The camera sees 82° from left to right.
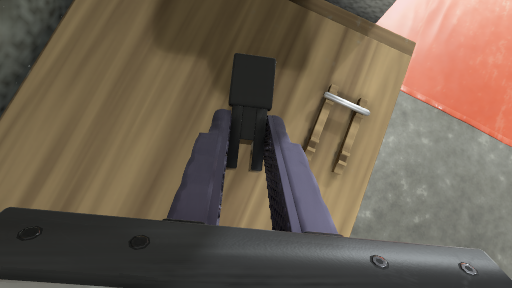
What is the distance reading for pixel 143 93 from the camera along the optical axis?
10.96 inches

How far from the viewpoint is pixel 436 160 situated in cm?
119.6

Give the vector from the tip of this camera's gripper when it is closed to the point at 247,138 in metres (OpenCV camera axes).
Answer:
(0.001, 0.007, -0.012)

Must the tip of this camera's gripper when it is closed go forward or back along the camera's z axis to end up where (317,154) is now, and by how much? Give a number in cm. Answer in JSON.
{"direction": "forward", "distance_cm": 7.9}

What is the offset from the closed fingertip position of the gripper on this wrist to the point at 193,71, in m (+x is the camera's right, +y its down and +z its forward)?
(-0.054, -0.059, 0.079)

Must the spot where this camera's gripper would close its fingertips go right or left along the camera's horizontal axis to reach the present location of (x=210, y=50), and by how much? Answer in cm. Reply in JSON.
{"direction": "left", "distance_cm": 3.9}

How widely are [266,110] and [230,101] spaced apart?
2.5 centimetres

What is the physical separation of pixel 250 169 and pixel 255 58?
7.7cm

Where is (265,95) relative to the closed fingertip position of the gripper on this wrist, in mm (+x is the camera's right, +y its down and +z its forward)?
(13, -22, -6)

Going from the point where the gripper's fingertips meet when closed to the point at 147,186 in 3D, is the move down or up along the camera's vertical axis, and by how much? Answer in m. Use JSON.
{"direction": "down", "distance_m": 0.049}

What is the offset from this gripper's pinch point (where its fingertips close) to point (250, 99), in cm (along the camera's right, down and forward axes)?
(0.2, -1.9, -0.7)

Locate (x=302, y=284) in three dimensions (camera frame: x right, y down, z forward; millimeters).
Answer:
(10, 31, 65)

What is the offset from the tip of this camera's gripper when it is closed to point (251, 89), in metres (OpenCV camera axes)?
(0.003, -0.026, -0.006)

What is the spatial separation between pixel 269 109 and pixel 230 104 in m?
0.027

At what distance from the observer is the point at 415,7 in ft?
4.260

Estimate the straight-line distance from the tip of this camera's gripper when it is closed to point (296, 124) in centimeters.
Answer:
9.4

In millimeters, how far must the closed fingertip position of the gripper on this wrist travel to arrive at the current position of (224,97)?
88

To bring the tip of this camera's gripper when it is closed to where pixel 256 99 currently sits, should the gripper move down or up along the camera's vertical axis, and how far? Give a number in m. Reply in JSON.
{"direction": "up", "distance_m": 0.019}

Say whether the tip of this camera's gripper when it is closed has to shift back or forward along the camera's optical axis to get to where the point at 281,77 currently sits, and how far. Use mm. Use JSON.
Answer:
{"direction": "forward", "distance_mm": 87}

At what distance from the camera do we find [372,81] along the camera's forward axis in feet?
1.001
